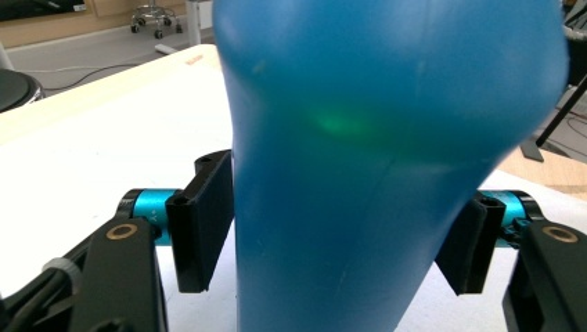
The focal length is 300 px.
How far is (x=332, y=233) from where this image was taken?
0.05 m

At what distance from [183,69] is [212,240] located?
0.40 metres

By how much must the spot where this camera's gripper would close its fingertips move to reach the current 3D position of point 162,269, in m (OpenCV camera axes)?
(-0.087, 0.054, 0.064)

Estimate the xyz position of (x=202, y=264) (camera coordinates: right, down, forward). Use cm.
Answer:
(-2.4, 2.6, 7.9)

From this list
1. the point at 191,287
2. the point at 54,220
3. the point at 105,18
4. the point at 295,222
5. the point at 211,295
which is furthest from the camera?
the point at 105,18

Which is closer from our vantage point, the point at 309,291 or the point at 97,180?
the point at 309,291

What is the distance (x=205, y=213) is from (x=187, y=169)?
0.581ft

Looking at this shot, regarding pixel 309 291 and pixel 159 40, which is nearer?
pixel 309 291

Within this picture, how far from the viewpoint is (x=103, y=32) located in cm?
221.3

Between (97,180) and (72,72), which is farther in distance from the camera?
(72,72)

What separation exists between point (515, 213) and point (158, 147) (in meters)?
0.26

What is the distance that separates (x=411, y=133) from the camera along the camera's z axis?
40 millimetres

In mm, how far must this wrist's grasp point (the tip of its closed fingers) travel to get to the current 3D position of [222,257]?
106

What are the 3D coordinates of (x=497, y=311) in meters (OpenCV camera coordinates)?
(0.125, 0.090, 0.183)

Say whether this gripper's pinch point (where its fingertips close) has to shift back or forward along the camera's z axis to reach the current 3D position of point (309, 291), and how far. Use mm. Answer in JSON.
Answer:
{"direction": "back", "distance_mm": 47}

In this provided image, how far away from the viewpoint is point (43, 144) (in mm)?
247

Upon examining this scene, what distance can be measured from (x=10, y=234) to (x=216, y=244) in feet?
0.58

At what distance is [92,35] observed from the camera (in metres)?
2.15

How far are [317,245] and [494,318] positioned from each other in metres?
0.18

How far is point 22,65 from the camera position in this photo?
1.68 metres

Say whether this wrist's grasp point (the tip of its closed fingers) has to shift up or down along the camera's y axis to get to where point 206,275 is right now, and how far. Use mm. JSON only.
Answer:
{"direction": "down", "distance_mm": 23}

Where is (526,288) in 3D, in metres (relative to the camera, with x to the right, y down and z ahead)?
(0.050, 0.026, 0.063)

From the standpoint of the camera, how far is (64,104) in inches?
13.16

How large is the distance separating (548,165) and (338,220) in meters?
0.41

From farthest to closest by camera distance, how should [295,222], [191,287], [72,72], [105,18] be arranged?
[105,18] > [72,72] > [191,287] > [295,222]

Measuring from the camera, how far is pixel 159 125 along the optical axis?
28.7 centimetres

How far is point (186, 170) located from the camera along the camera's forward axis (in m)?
0.24
